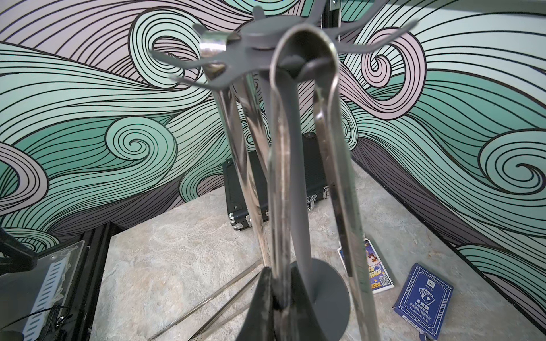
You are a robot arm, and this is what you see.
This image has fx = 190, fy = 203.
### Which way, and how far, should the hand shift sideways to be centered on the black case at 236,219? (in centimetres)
Left: 10.1cm

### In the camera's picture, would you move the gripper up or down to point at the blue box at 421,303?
Down

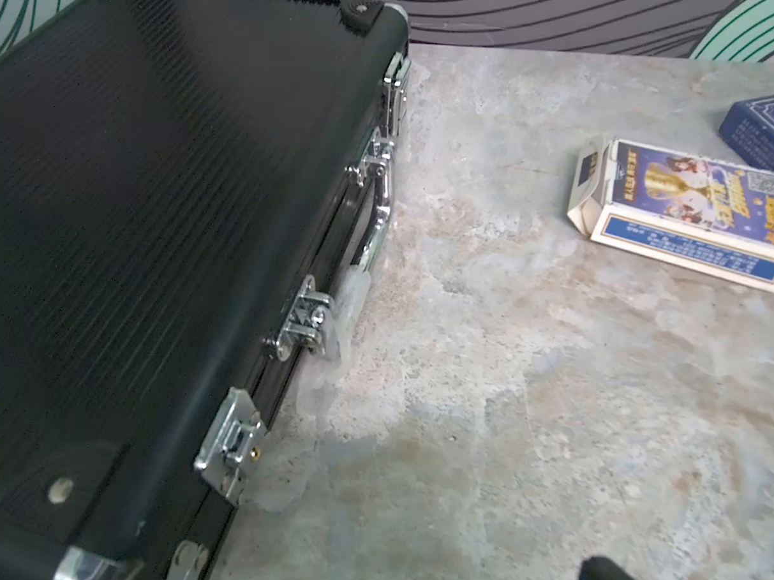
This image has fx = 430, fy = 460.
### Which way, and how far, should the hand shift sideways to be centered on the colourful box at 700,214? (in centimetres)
Right: 17.4cm

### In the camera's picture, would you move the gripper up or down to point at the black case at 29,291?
Up

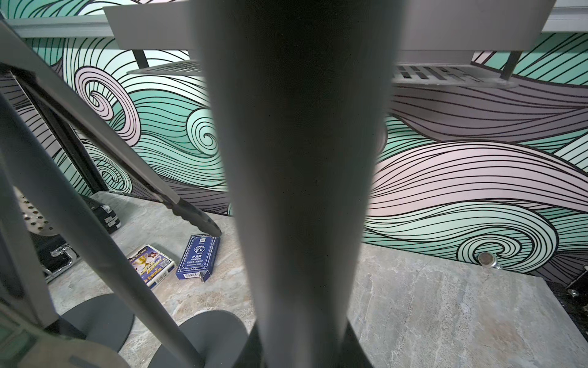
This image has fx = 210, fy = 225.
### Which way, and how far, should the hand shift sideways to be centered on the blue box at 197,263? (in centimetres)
Left: 20.3cm

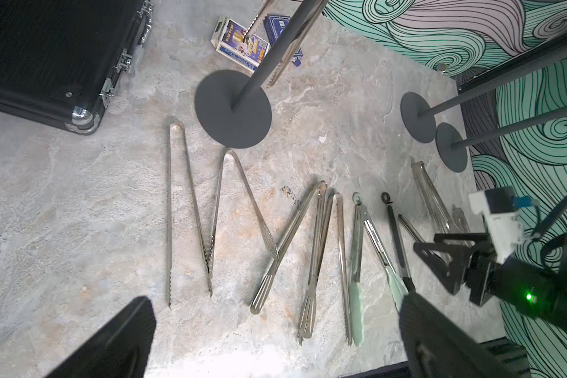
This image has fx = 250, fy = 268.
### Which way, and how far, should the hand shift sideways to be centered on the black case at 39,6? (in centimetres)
Left: 29.2cm

